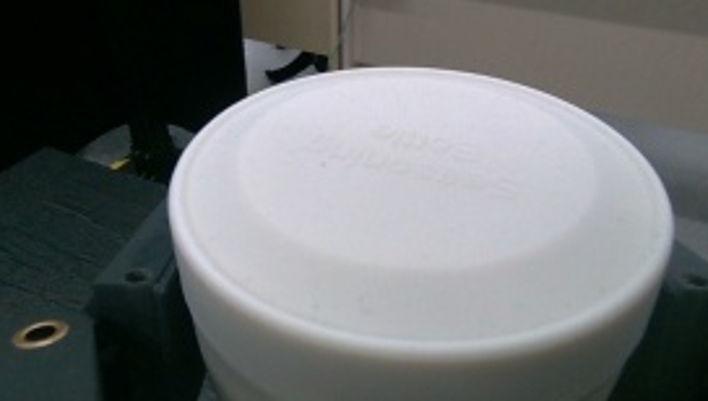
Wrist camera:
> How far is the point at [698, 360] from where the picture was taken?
That's 3.0 inches.
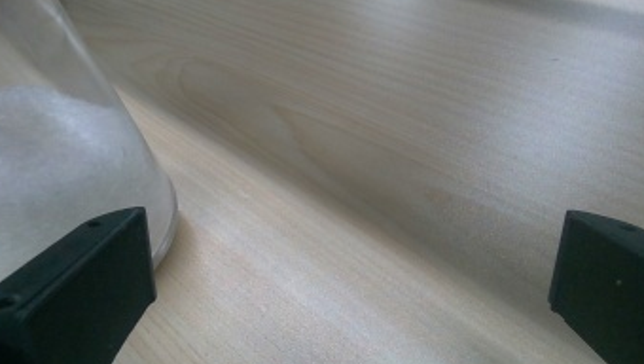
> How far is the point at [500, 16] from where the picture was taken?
That's 11.5 inches.
